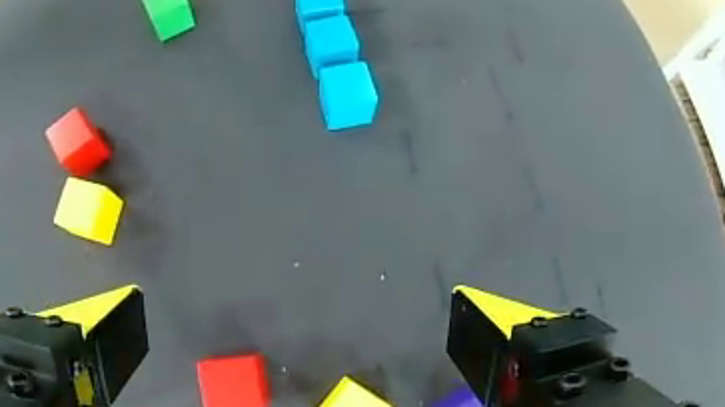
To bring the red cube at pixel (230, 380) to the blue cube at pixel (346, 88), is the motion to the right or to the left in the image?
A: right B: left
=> A
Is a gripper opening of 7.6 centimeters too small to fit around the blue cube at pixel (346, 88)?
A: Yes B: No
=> B
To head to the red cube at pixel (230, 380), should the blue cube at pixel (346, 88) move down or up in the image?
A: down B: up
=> A
